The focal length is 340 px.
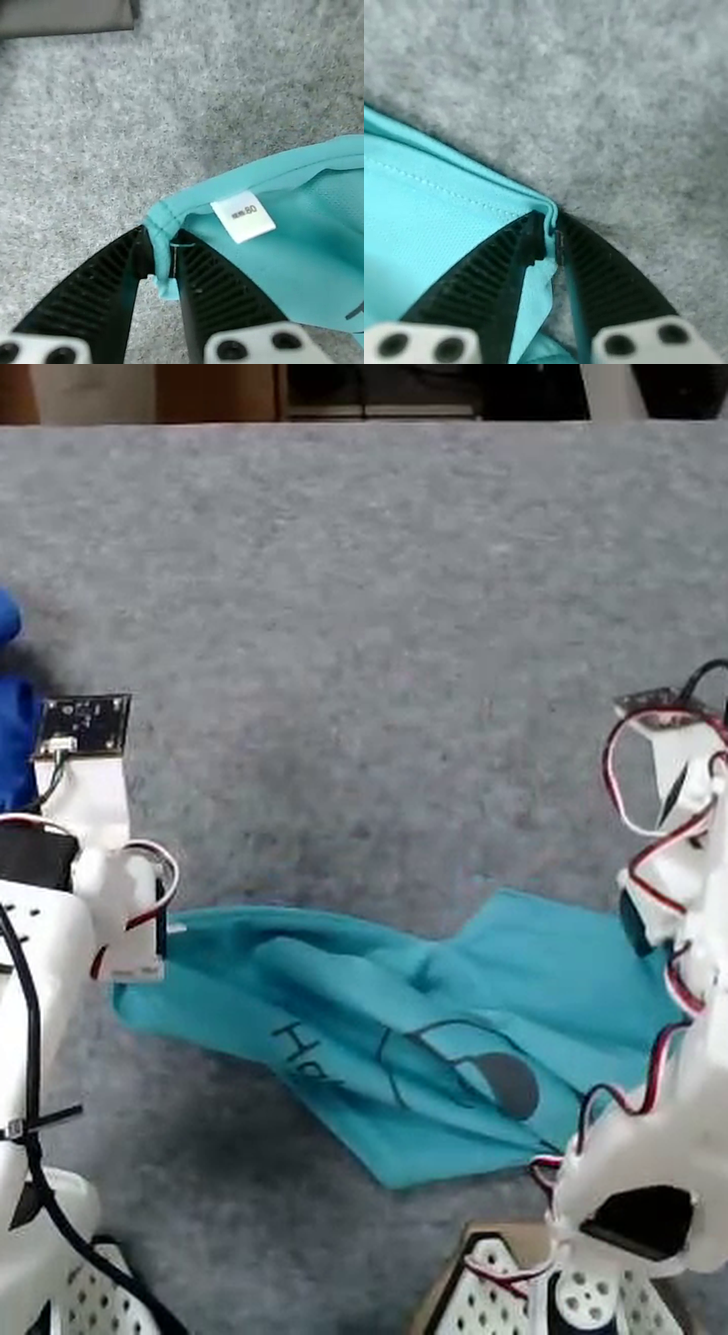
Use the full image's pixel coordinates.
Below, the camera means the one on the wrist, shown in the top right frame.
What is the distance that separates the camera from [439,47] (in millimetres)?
95

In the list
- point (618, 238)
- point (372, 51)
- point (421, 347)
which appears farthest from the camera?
point (618, 238)

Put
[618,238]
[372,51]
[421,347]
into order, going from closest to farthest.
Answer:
[421,347] < [372,51] < [618,238]

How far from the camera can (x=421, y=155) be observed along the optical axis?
11.1 centimetres

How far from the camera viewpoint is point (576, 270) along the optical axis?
0.328 feet

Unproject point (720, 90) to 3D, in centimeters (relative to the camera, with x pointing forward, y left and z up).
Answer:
(8.6, -4.5, 2.3)

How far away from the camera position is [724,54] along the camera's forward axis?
81mm

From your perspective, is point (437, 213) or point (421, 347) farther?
point (437, 213)

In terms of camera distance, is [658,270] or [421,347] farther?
[658,270]

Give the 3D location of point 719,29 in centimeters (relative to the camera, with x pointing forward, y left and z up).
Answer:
(7.9, -4.1, 3.6)

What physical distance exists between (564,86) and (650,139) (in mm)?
29

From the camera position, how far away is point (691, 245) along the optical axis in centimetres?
11.6

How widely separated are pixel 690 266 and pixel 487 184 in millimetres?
77

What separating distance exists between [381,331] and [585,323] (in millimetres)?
46

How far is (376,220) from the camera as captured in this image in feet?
0.43

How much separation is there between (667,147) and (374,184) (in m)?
0.10

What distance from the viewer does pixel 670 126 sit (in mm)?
94

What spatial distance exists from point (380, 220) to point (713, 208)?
0.12 m

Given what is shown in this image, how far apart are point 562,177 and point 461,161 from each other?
3.3 cm

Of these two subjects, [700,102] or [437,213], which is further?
[437,213]

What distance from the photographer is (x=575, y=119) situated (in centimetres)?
9.8

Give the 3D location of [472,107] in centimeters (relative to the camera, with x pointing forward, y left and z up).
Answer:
(10.2, 2.2, 2.2)

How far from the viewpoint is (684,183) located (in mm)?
103
